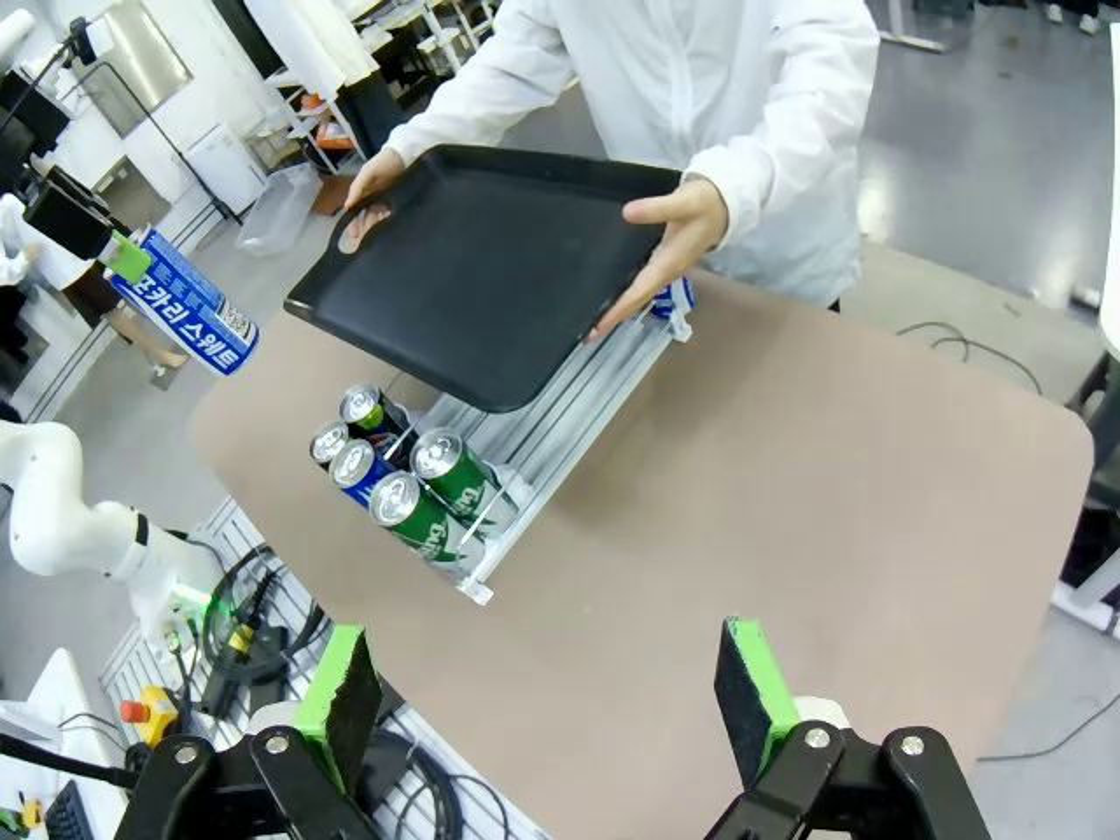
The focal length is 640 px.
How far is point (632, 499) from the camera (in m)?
0.62
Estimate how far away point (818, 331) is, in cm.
64.8
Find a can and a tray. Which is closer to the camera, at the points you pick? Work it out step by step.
Can: pixel (406, 508), depth ≈ 52.7 cm
Tray: pixel (503, 249), depth ≈ 60.7 cm
Depths: 52.7 < 60.7
Closer: can
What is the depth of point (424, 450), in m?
0.55
